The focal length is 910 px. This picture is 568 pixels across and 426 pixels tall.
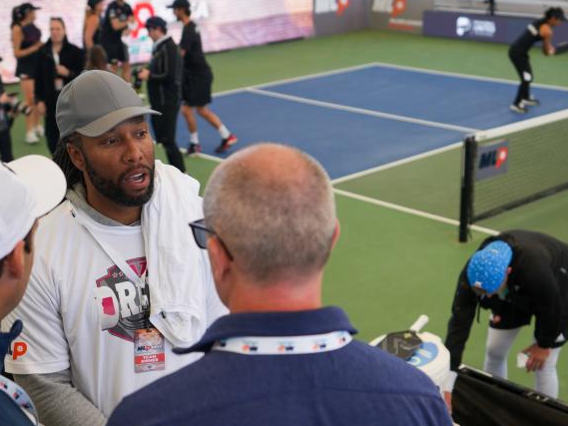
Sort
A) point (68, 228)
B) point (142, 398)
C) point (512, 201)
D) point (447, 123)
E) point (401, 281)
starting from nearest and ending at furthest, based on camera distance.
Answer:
point (142, 398) < point (68, 228) < point (401, 281) < point (512, 201) < point (447, 123)

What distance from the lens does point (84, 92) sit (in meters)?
3.71

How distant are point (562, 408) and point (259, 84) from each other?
14.0 metres

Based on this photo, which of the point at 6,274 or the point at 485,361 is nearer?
the point at 6,274

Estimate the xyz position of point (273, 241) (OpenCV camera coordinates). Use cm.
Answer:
(-2, 6, 195)

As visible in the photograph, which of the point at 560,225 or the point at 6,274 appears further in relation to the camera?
the point at 560,225

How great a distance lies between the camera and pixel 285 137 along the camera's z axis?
47.0 ft

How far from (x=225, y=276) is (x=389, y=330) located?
597 centimetres

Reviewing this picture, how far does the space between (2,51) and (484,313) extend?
14548 millimetres

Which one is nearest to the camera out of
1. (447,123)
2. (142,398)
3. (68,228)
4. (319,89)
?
(142,398)

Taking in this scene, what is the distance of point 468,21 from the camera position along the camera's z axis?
2319 centimetres

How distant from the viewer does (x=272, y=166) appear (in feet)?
6.58

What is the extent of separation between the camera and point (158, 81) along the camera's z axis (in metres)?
11.7

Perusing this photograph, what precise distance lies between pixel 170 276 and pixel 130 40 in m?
18.4

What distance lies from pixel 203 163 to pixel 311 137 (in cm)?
210

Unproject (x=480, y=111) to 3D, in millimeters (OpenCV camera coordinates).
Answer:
(3343, -1731, 15738)

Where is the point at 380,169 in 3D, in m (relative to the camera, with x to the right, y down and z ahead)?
(1.32, -0.60, 12.58)

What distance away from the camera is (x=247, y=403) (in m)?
1.88

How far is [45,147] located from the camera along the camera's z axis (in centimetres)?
1416

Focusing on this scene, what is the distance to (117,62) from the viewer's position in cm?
1512

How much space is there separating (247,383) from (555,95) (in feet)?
52.2

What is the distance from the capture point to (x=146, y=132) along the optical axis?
3848 mm

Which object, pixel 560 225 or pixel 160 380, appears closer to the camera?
pixel 160 380
